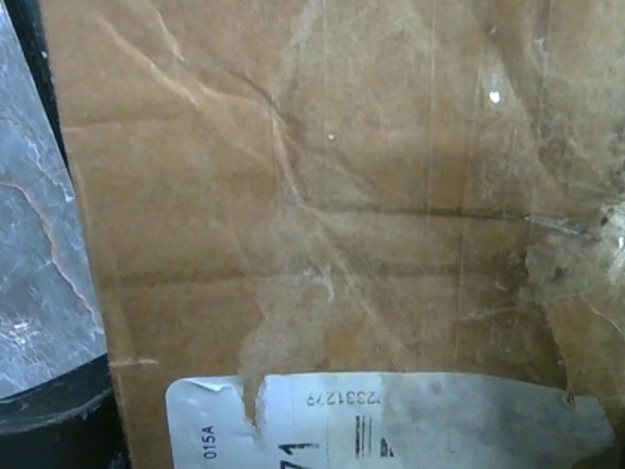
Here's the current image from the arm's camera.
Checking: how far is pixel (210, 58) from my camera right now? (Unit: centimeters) 6.3 cm
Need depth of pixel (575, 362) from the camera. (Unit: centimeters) 7.2 cm
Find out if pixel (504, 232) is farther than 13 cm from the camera No
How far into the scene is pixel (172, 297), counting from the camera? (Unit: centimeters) 7.3 cm
